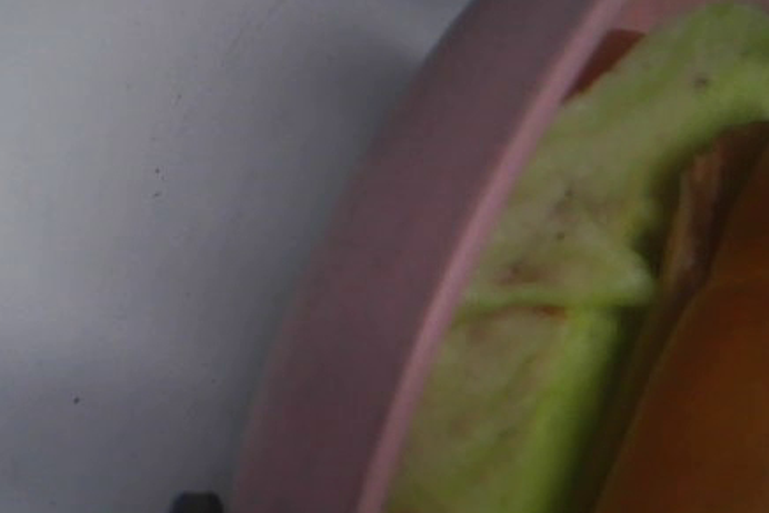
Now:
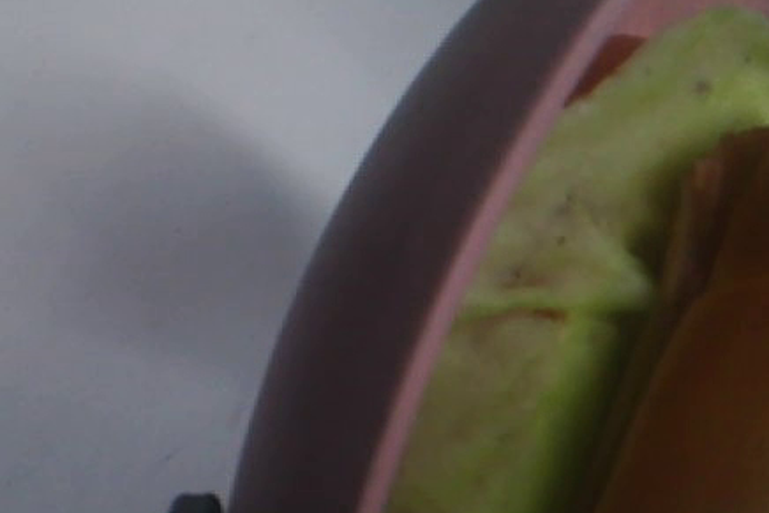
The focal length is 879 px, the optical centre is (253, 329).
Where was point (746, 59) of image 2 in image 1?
moved
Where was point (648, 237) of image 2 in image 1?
moved
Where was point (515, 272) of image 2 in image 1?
moved
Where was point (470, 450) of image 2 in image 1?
moved
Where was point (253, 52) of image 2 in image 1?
out of view
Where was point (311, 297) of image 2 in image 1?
moved
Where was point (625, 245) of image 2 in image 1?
moved
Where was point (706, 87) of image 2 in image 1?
moved
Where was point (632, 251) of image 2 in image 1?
moved
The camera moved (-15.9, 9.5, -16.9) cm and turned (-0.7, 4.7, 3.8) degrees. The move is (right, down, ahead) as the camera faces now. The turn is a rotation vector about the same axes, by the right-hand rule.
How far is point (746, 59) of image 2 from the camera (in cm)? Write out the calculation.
Match in image 1: it moved, so can't triangulate
Depth: about 11.6 cm
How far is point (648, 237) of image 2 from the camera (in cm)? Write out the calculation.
Match in image 1: it moved, so can't triangulate
Depth: about 11.2 cm
